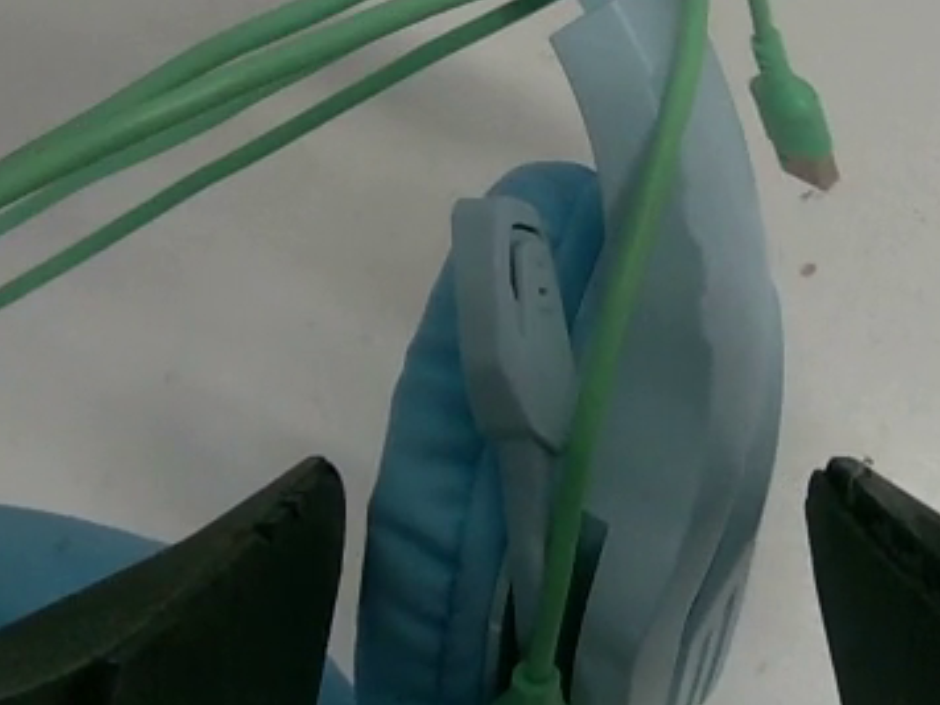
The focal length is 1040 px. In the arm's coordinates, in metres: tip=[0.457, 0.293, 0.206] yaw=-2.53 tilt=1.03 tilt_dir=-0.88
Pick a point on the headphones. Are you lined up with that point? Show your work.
Headphones: at (584, 426)
Where the gripper would land if lowered straight down: (574, 479)
Gap right in the picture ≈ 0.004 m
Gap up in the picture ≈ 0.006 m
Picture right, in the arm's axes = (cos(yaw), sin(yaw)) = (cos(-2.53), sin(-2.53)) = (-0.819, -0.574)
Picture up, in the arm's axes = (-sin(yaw), cos(yaw)) = (0.574, -0.819)
Move = gap right × picture right + gap up × picture up = 0.004 × (-0.819, -0.574) + 0.006 × (0.574, -0.819) = (0.000, -0.007) m
Goal = tip + move = (0.457, 0.293) + (0.000, -0.007) = (0.457, 0.286) m
Distance to move = √(0.000² + (-0.007)²) = 0.007 m
Lined up (within 0.02 m)? 0.007 < 0.02, so yes
